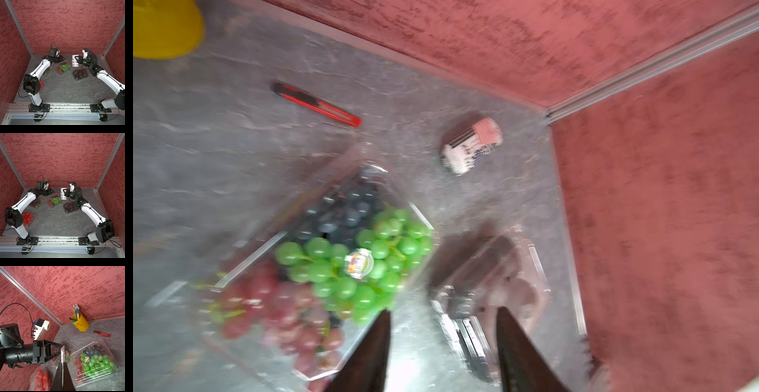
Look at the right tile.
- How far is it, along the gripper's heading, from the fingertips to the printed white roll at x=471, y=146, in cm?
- 32.8 cm from the fingertips.
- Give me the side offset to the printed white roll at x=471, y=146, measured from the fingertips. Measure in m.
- 0.050 m right.
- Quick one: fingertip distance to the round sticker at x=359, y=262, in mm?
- I'd put it at 134 mm.
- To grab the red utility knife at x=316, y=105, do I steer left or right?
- My answer: left.
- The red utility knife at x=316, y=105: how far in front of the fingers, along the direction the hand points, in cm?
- Estimated 23.4 cm.
